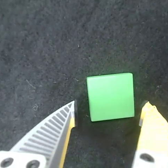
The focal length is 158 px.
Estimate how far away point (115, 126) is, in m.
0.144
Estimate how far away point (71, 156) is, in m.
0.145
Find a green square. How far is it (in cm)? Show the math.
Location: (110, 96)
Edges: (88, 99), (133, 94)
Size in the image = √((133 − 88)² + (99 − 94)²) = 45 px
Physical size ≈ 3.8 cm
Distance from the camera = focal length × physical size ÷ size in the image = 158 × 3.8 ÷ 45 = 13.3 cm
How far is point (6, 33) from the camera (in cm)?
12.9
